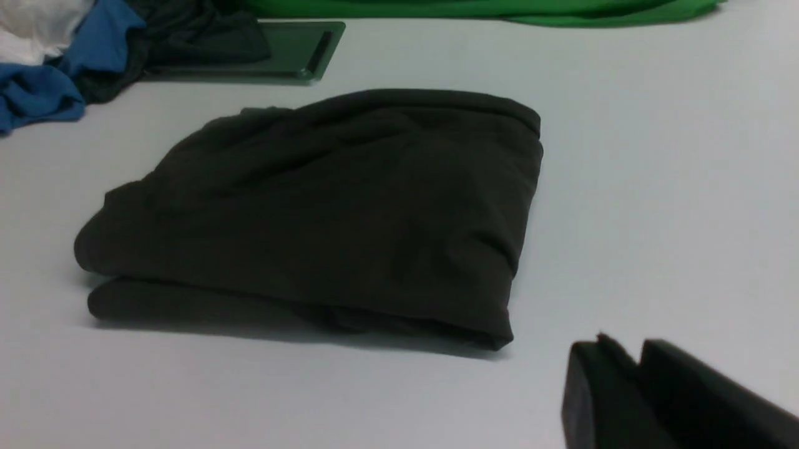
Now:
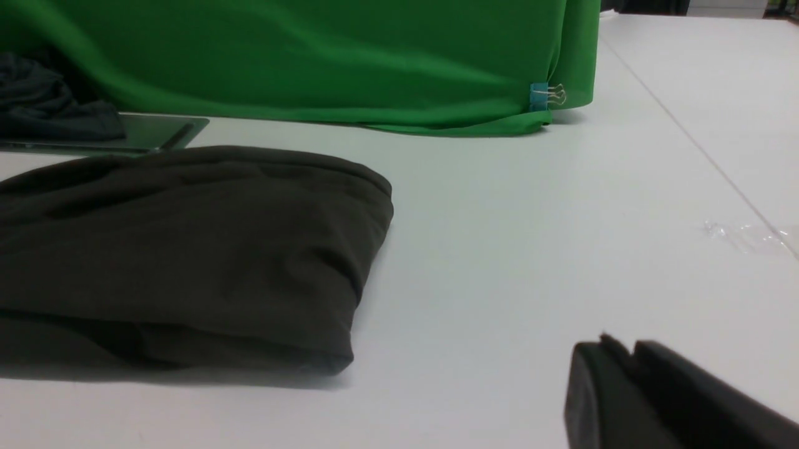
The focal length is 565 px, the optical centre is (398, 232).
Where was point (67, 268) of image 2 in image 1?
[266, 251]
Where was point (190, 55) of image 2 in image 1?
out of view
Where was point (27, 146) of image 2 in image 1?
[188, 71]
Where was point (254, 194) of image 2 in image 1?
[409, 159]
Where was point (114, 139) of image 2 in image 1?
[262, 60]
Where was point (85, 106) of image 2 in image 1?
[229, 21]
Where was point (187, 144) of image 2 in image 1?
[329, 63]
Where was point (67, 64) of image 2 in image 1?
out of view
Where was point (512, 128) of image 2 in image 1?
[678, 13]
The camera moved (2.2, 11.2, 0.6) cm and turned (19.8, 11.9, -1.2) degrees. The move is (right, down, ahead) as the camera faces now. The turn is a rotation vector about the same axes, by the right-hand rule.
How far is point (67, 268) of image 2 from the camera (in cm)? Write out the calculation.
Same point in image 1: (266, 251)
Lens distortion: small
Corrected for the turn = (266, 251) rotated by (-19.8, -11.9, 1.2) degrees = (114, 463)
Shift in y = 463 - 268 = 195 px
Pixels from centre = 463 - 232 = 231 px
Depth = (focal length * move down - pixels from centre * move ahead) / shift = (565 * 11.2 - 231 * 0.6) / 195 = (6328 - 138.6) / 195 = 6189.4 / 195 = 31.7 cm
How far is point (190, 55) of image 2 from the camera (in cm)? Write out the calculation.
Same point in image 1: out of view, so can't triangulate
Depth: about 61.3 cm
